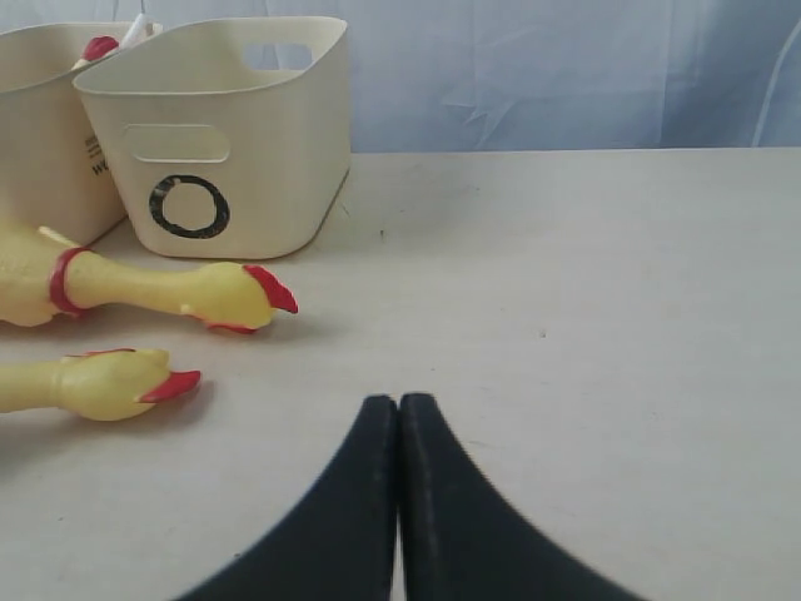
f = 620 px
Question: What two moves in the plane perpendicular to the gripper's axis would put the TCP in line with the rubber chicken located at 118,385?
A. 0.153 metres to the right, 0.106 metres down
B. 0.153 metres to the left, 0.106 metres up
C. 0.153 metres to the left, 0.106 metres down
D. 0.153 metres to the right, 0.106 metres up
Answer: C

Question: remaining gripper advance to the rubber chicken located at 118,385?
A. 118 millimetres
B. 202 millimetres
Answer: B

